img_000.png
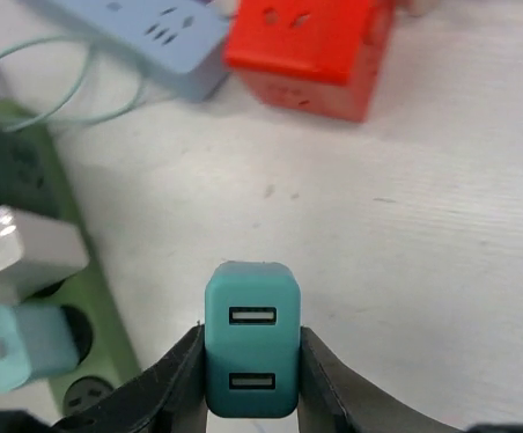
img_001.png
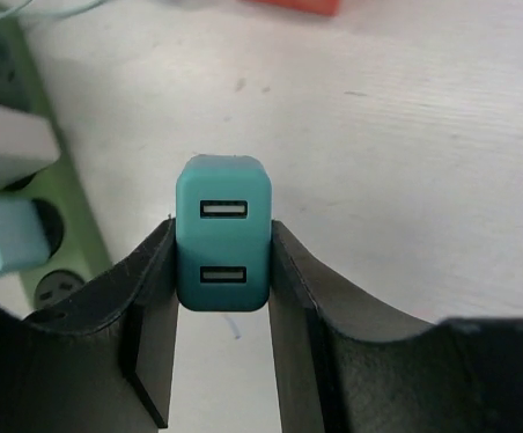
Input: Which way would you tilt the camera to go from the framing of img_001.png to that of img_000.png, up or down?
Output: up
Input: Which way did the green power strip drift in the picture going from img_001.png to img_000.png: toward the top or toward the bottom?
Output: toward the bottom
